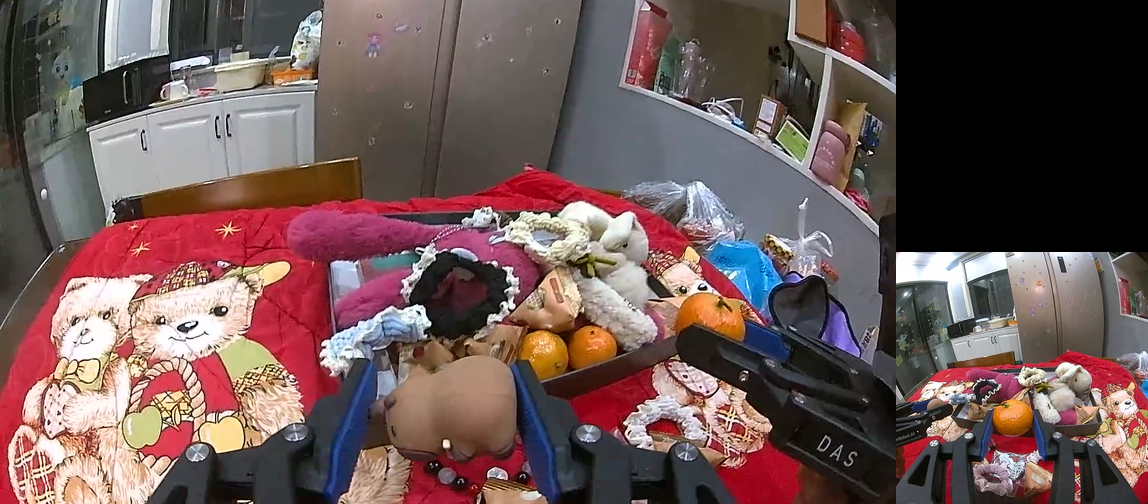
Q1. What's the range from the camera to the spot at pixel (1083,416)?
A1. 18.4 cm

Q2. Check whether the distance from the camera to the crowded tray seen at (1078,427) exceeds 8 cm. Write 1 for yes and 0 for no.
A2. 1

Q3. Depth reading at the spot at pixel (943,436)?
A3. 21.5 cm

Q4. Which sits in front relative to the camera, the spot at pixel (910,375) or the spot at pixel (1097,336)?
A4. the spot at pixel (1097,336)

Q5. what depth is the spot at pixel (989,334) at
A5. 164.2 cm

